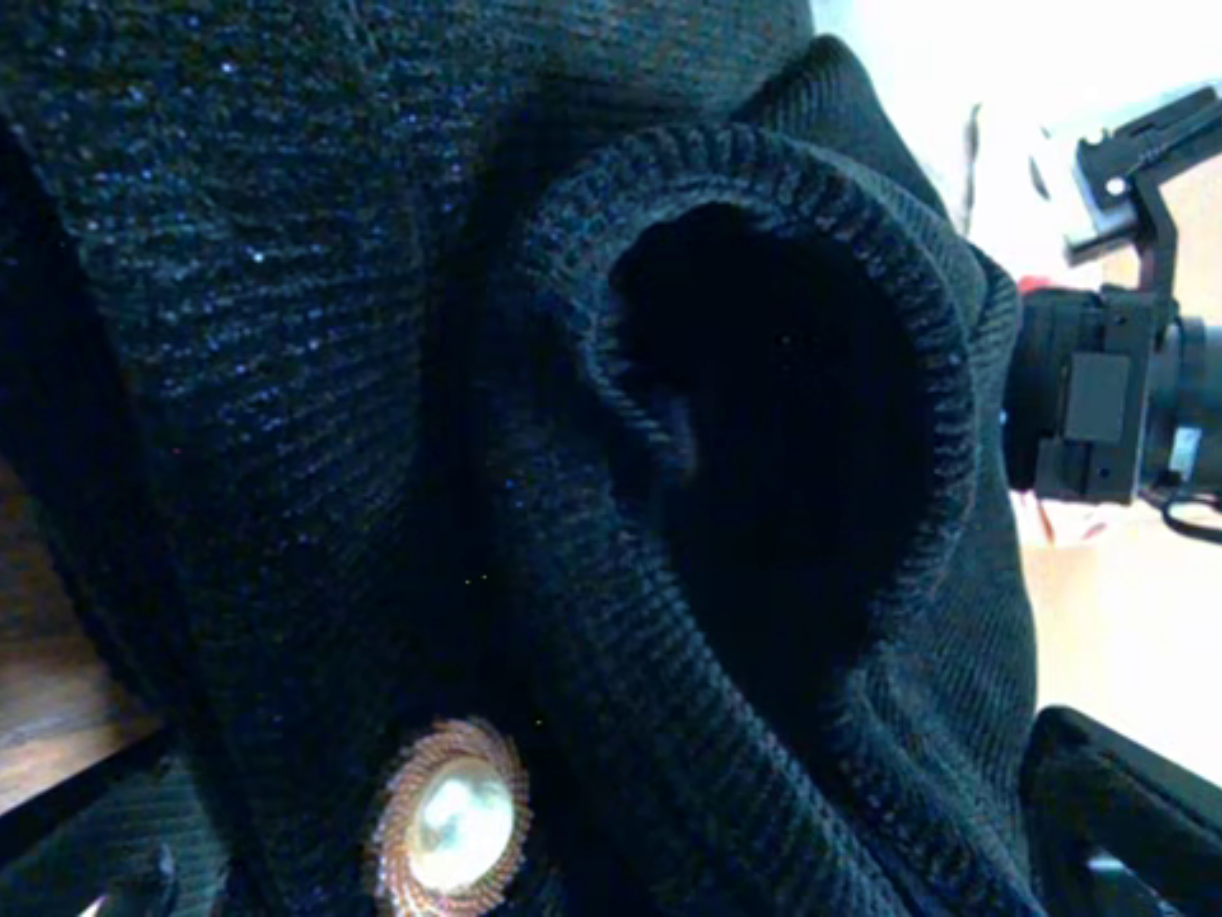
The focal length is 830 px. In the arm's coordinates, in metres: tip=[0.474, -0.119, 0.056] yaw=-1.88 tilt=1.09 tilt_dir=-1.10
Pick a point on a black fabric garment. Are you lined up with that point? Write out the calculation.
Black fabric garment: pixel (464, 314)
Spot straight below the gripper: (607, 753)
Offset right in the picture: about -0.018 m
Offset up in the picture: about 0.050 m
Picture right, in the arm's axes = (cos(yaw), sin(yaw)) = (cos(-1.88), sin(-1.88)) = (-0.304, -0.953)
Picture up, in the arm's axes = (-sin(yaw), cos(yaw)) = (0.953, -0.304)
Move = offset right * picture right + offset up * picture up = -0.018 * (-0.304, -0.953) + 0.050 * (0.953, -0.304) = (0.053, 0.002) m
Target = tip + move = (0.474, -0.119) + (0.053, 0.002) = (0.527, -0.117) m
Distance to move = sqrt(0.053^2 + 0.002^2) = 0.053 m
Lined up (within 0.02 m)? 0.053 >= 0.02, so no
